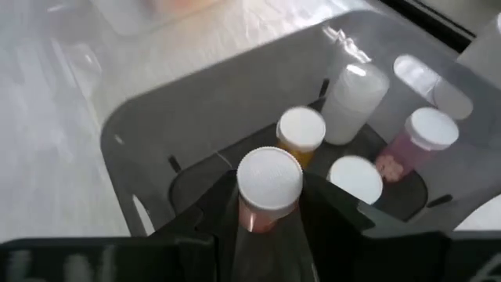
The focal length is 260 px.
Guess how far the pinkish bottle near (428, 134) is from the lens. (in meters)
0.141m
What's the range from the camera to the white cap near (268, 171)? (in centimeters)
9.9cm
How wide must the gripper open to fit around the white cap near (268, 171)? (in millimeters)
25mm
